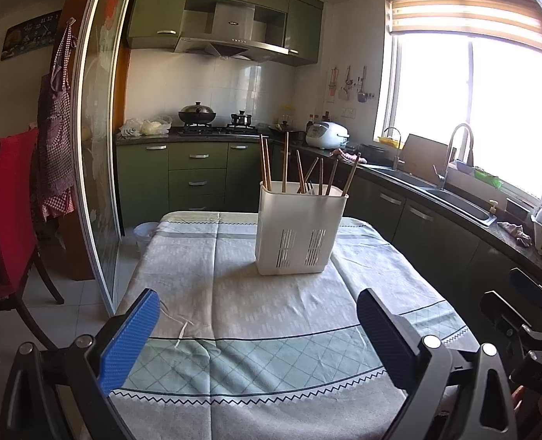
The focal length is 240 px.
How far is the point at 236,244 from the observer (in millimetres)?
508

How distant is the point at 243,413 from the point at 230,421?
0.054ft

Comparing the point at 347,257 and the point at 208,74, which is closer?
the point at 347,257

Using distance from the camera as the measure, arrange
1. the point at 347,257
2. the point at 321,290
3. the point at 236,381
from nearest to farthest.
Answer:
the point at 236,381
the point at 321,290
the point at 347,257

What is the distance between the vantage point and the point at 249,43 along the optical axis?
1562 mm

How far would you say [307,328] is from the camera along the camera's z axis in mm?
319

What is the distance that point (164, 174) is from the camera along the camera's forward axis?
1.662 metres

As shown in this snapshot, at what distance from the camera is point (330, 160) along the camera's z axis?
1362mm

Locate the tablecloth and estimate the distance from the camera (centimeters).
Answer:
[244,321], 31.9 centimeters

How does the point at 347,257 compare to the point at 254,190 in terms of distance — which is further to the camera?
the point at 254,190

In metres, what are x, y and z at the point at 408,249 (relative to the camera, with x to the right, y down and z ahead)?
(0.633, 0.131, 0.964)

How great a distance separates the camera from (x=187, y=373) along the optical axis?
0.224 m

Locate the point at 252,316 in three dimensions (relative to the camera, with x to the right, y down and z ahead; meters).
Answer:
(-0.026, 0.141, 0.329)

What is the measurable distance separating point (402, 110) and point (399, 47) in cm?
57.7

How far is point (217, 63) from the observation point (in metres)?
1.917

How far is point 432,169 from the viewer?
3.989ft

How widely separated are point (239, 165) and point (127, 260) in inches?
44.92

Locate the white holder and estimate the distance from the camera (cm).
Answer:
[301, 231], 39.4 cm

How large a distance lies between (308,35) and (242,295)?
2404mm
